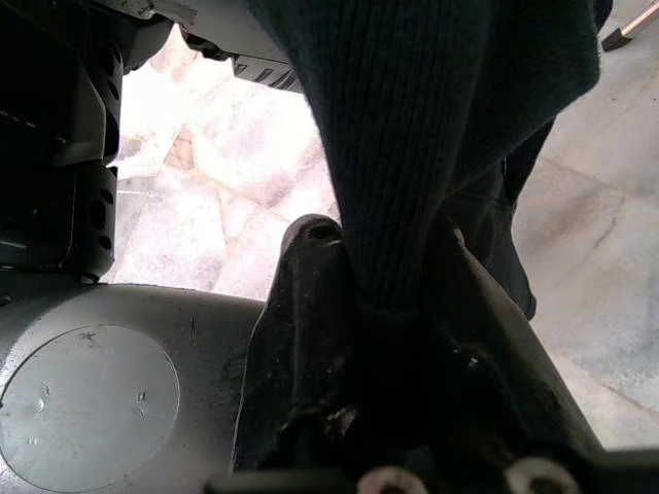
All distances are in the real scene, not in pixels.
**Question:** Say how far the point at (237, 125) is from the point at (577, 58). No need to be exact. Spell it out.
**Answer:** Ninety-two centimetres

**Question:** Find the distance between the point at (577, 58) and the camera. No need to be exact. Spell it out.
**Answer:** Seven centimetres

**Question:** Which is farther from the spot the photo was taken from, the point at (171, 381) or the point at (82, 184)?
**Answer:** The point at (82, 184)

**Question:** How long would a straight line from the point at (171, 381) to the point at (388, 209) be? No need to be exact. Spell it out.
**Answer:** Fourteen centimetres

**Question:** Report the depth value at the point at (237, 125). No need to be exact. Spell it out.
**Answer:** Ninety-three centimetres

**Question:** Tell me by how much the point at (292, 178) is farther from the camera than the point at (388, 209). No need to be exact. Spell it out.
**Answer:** Eighty centimetres

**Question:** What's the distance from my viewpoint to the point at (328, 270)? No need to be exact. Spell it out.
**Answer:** Six centimetres

